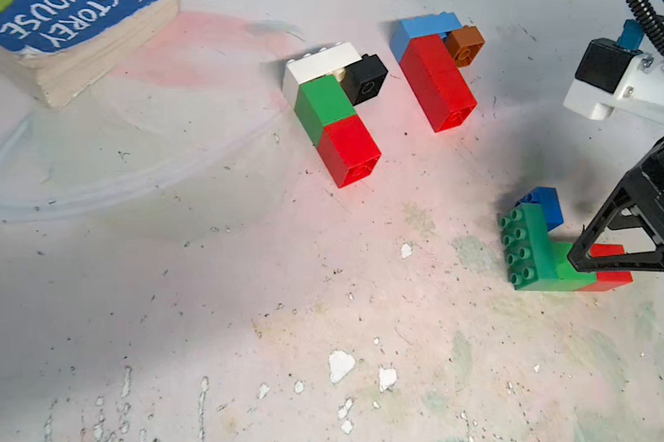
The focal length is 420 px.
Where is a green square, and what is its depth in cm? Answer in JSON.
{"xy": [322, 106], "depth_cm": 33.0}
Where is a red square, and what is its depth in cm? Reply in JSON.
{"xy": [347, 148], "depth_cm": 32.3}
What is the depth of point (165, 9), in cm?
33.8
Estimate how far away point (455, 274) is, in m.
0.35
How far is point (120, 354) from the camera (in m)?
0.26
